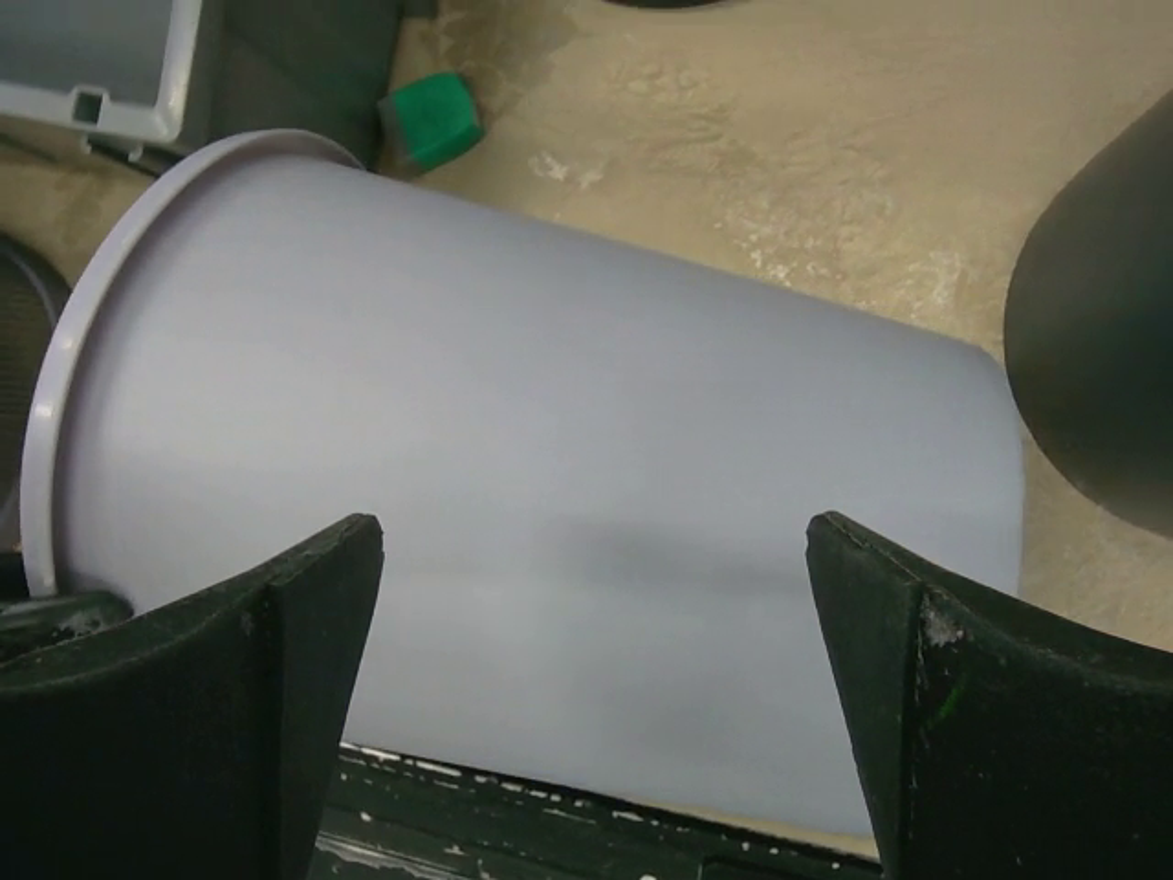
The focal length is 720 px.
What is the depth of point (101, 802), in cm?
6.8
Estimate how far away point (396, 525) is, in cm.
20.1
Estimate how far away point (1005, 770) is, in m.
0.078
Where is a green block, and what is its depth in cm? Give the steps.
Position in the image: (431, 116)
Edge pixels: (391, 140), (474, 101)
Span in pixels = √((474 − 391)² + (140 − 101)²) = 92 px
Actual span ≈ 5.3 cm
Distance = focal length × actual span ÷ span in pixels = 720 × 5.3 ÷ 92 = 41.5 cm
